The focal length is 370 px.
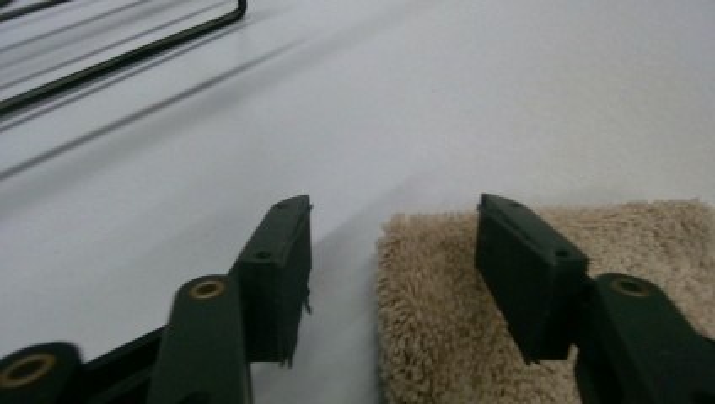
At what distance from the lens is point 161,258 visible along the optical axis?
12.0cm

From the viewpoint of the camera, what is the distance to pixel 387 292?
0.101 metres

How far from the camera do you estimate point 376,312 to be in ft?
0.387

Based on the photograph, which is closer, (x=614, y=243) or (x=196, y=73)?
(x=614, y=243)

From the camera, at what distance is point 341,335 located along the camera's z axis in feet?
0.383

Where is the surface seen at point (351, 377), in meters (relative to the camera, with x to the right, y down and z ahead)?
(-0.002, 0.054, 0.112)

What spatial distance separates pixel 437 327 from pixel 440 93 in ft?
0.360

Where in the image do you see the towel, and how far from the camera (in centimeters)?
(439,322), 9.7 centimeters

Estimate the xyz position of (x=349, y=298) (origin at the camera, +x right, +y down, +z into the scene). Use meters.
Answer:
(-0.003, 0.032, 0.122)

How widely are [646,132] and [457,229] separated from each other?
0.131 m

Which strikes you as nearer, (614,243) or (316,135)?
(614,243)

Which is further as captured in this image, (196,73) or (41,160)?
(196,73)

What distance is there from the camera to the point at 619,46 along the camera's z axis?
0.198 metres

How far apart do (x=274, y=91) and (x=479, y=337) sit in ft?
0.401

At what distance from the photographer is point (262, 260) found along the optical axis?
0.226ft

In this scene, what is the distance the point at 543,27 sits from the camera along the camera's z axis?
7.73 inches

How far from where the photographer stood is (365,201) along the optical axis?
138 mm

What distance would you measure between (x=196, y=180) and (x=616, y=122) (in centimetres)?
18.8
